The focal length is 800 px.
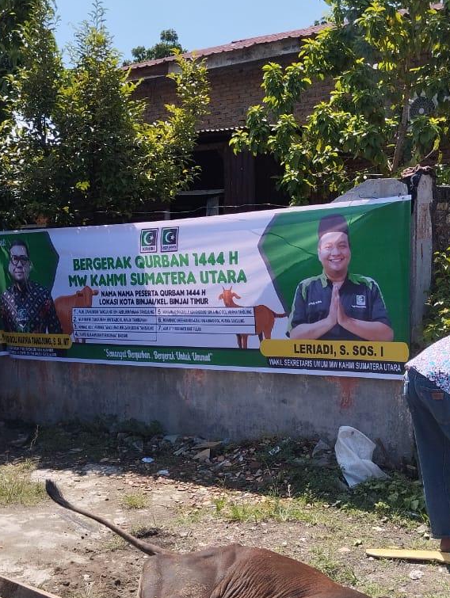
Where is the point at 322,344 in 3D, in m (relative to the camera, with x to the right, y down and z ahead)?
(0.79, 0.37, 6.49)

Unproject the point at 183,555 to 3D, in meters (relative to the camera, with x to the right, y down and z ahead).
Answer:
(-0.20, 1.24, 3.82)

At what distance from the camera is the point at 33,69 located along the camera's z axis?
926 centimetres

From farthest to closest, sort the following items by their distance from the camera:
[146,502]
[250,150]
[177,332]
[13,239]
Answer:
[250,150]
[13,239]
[177,332]
[146,502]

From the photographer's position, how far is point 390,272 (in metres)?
6.13

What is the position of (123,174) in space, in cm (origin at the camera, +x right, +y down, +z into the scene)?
(-118, -143, 926)

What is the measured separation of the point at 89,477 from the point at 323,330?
2.41 metres

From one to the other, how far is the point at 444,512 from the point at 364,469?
133 centimetres

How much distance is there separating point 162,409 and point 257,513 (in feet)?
7.65

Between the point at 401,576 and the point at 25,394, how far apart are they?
18.2 feet

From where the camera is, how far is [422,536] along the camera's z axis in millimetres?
5159

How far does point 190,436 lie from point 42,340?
2162 mm

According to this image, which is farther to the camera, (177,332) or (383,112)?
(383,112)

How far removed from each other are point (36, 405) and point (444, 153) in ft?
21.3

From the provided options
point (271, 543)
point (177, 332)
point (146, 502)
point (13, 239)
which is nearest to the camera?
point (271, 543)

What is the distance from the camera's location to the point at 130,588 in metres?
4.54

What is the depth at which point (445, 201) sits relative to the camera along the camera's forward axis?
6293mm

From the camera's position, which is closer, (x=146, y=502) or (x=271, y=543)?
(x=271, y=543)

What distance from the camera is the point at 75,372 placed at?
8.50 m

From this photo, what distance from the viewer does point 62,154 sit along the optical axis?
9307 mm

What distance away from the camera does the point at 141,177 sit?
9.42 meters

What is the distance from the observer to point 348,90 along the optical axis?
978 centimetres
